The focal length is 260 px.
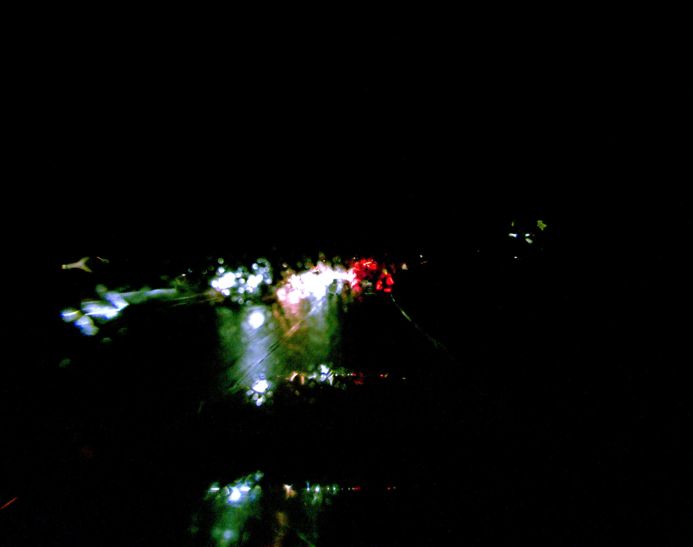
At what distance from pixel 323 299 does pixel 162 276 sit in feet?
219

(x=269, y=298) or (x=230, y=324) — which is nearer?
(x=230, y=324)

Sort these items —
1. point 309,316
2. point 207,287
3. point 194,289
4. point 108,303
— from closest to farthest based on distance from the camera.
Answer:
point 108,303, point 309,316, point 194,289, point 207,287

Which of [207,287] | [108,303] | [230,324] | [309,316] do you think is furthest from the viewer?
[207,287]

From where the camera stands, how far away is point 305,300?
563 inches

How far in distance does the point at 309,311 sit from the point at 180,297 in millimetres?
6529

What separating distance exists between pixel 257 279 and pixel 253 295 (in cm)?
89

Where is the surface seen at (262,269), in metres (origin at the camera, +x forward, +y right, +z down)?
(16.20, -5.55, -0.19)

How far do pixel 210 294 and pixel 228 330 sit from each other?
9.13 m

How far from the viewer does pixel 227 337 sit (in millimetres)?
6174

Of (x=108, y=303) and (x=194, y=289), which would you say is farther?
(x=194, y=289)

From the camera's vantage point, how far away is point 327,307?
11.3 meters

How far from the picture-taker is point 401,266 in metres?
42.3

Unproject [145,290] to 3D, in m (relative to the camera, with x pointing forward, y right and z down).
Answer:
(10.17, -8.06, 0.71)

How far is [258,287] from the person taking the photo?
14.3 m

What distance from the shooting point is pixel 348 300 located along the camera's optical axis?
13889 mm

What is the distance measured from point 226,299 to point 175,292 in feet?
8.38

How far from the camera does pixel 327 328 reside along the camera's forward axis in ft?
23.8

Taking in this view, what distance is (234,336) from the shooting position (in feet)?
20.5

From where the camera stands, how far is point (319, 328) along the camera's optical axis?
7123 millimetres

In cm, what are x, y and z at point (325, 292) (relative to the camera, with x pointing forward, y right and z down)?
(2079, -207, 161)

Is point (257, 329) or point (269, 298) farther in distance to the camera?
point (269, 298)

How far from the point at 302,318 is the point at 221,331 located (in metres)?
2.67
